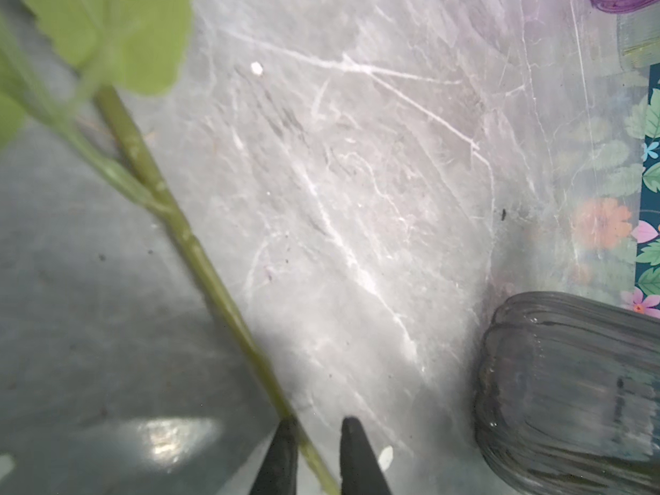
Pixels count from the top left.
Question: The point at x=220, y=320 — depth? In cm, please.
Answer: about 9.0 cm

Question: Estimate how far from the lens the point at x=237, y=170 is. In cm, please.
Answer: about 9.0 cm

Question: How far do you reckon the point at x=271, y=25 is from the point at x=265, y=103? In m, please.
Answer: about 0.020 m

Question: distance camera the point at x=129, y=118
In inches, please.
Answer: about 2.9 in

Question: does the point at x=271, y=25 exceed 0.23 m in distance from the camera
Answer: nope

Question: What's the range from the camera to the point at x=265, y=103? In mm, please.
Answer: about 95 mm

